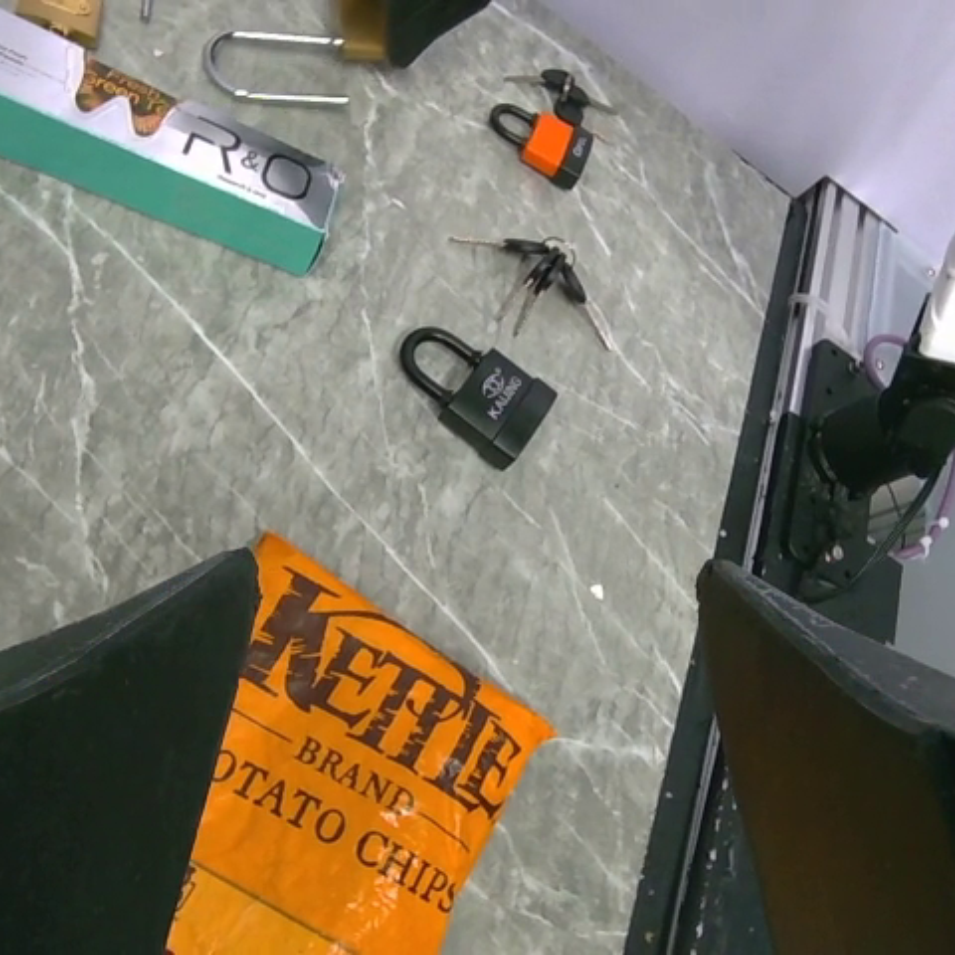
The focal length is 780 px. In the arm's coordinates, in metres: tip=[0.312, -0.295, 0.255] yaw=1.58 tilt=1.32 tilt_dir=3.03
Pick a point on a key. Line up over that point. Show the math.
Key: at (570, 279)
Going straight down, the gripper lands at: (275, 707)
Offset right in the image ≈ 0.152 m
Offset up in the image ≈ 0.279 m
Image right, in the arm's axes = (cos(yaw), sin(yaw)) = (cos(1.58), sin(1.58)) = (-0.009, 1.000)
Image up, in the arm's axes = (-sin(yaw), cos(yaw)) = (-1.000, -0.009)
Move = offset right × image right + offset up × image up = 0.152 × (-0.009, 1.000) + 0.279 × (-1.000, -0.009) = (-0.280, 0.149) m
New position = tip + move = (0.312, -0.295) + (-0.280, 0.149) = (0.032, -0.146) m
Distance to move = √((-0.280)² + 0.149²) = 0.317 m
Lined up already (within 0.02 m)? 0.317 ≥ 0.02, so no
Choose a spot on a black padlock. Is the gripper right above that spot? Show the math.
Black padlock: at (498, 408)
Going straight down, the gripper lands at: (275, 707)
Offset right in the image ≈ 0.099 m
Offset up in the image ≈ 0.165 m
Image right, in the arm's axes = (cos(yaw), sin(yaw)) = (cos(1.58), sin(1.58)) = (-0.009, 1.000)
Image up, in the arm's axes = (-sin(yaw), cos(yaw)) = (-1.000, -0.009)
Move = offset right × image right + offset up × image up = 0.099 × (-0.009, 1.000) + 0.165 × (-1.000, -0.009) = (-0.166, 0.098) m
New position = tip + move = (0.312, -0.295) + (-0.166, 0.098) = (0.146, -0.197) m
Distance to move = √((-0.166)² + 0.098²) = 0.193 m
Lined up (within 0.02 m)? 0.193 ≥ 0.02, so no
